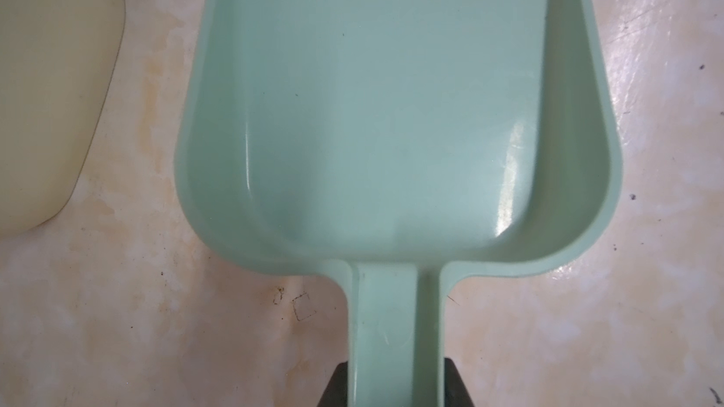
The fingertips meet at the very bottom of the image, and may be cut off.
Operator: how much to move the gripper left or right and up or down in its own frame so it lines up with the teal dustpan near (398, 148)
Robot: 0.6 cm right / 5.6 cm up
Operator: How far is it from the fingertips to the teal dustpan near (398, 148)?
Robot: Approx. 8.1 cm
